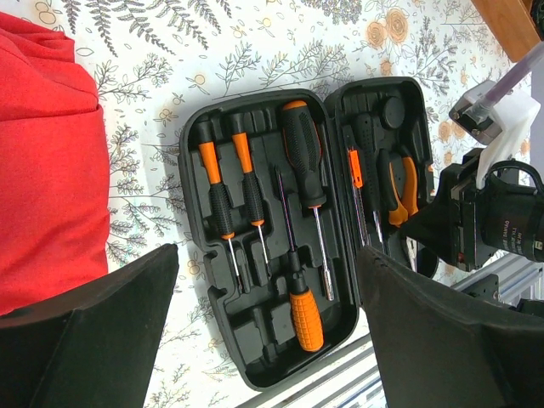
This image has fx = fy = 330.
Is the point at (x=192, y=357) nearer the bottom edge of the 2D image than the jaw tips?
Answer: yes
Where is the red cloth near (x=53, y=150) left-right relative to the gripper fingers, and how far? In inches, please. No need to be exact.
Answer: 5 left
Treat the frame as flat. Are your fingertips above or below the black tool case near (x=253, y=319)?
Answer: above
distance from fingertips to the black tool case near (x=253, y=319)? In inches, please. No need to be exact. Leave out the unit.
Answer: 6
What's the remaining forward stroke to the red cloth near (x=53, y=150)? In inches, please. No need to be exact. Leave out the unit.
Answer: 3
